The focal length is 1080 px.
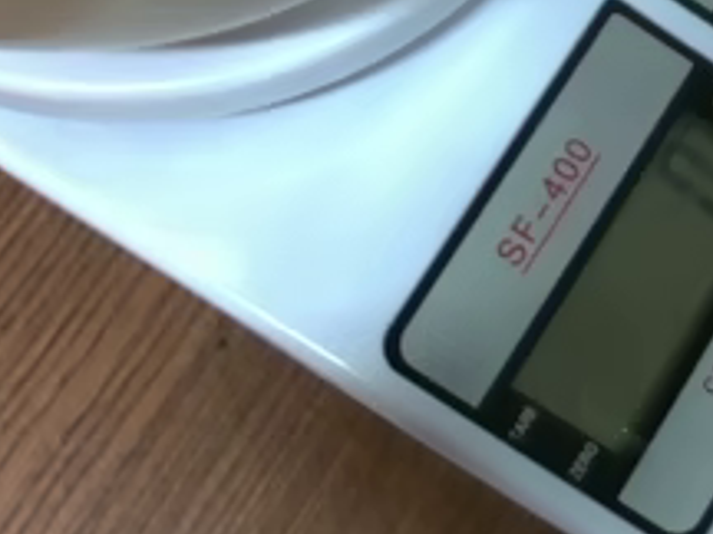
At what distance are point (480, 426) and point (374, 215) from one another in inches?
1.39

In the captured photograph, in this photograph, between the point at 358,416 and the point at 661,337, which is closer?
the point at 661,337

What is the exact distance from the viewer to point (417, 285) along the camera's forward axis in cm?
16.0

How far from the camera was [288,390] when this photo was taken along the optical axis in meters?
0.182

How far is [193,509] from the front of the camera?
0.180 metres

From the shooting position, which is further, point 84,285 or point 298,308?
point 84,285

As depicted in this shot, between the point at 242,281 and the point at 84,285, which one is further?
the point at 84,285

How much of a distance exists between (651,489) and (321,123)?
0.074 metres

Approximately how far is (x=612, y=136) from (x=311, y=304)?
0.173 ft

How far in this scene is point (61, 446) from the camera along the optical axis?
185 mm

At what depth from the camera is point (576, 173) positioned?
6.39 inches

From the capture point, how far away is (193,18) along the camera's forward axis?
124mm

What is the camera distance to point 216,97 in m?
0.162

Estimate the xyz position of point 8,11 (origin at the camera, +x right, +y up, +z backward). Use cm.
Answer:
(-3.4, 2.5, -11.1)

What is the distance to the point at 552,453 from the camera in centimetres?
15.6

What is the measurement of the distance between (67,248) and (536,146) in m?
0.084

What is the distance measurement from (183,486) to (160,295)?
33mm

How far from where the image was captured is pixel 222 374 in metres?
0.184

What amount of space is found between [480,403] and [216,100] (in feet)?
0.195

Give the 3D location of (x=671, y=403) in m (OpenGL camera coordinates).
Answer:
(0.048, -0.021, -0.156)

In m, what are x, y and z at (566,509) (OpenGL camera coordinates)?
(0.031, -0.036, -0.154)
